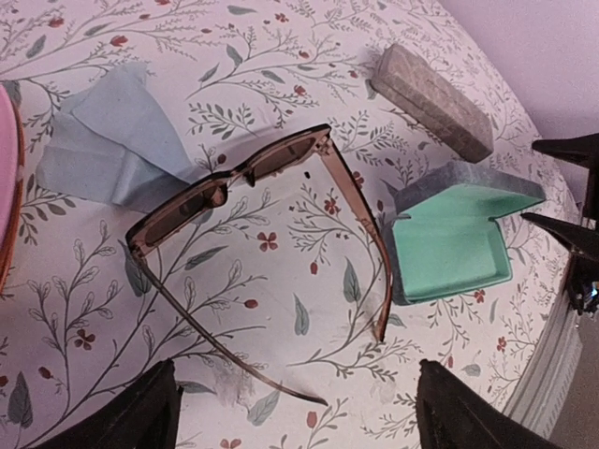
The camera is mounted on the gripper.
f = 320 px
Q: left or right for the lid at pixel (460, 189)
Reply in plain English.
A: Right, as far as I can tell.
Q: Along the gripper's forward direction, how far do the fingertips have left to the pale blue cloth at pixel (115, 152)? I need it in metres. Reply in plain English.
A: The pale blue cloth: 0.110 meters.
Q: What is the two-direction offset between the gripper axis and the pale blue cloth? I need it in metres. Reply in plain English.
A: 0.112 meters to the left and 0.051 meters up should do it.
Q: How far must the end effector move forward until its tips are level with the lid at pixel (460, 189)? I need it in metres. Reply in plain English.
A: That'd be 0.116 meters.
